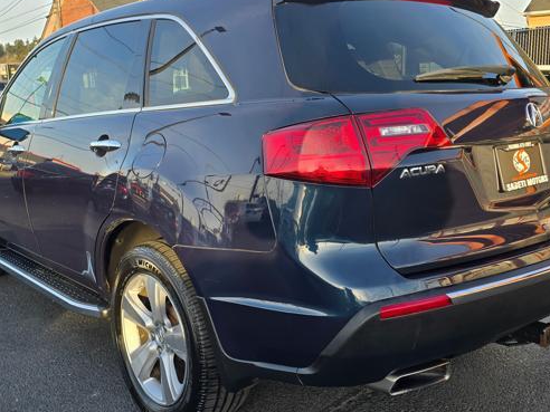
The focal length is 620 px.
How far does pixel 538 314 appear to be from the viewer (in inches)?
97.3

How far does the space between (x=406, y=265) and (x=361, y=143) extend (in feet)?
1.46

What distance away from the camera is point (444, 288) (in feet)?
7.07

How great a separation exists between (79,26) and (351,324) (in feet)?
8.55

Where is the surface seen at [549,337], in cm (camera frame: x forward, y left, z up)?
(260, -114, -55)

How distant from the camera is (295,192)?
2.13 meters

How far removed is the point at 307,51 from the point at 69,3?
47.9m

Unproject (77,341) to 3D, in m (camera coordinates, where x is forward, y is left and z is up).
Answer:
(3.83, 1.22, -0.83)

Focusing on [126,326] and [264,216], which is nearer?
[264,216]

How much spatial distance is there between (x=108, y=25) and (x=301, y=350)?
2.15m

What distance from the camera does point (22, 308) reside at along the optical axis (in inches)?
174

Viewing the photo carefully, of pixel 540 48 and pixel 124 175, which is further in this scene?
pixel 540 48

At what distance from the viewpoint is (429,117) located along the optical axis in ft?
7.26

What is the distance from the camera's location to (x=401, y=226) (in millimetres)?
2173

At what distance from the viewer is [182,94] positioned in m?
2.71

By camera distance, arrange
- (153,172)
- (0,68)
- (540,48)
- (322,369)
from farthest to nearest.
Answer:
(0,68)
(540,48)
(153,172)
(322,369)

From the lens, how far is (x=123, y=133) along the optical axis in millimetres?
2911

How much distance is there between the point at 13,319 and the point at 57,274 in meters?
0.70

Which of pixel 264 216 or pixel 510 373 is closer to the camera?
pixel 264 216

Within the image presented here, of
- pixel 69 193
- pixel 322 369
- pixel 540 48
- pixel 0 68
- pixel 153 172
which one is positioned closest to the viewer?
pixel 322 369

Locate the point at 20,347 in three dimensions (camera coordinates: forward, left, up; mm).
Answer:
(3762, 1540, -860)

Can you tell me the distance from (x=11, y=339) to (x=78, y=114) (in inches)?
60.0

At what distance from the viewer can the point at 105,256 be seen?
3126 mm
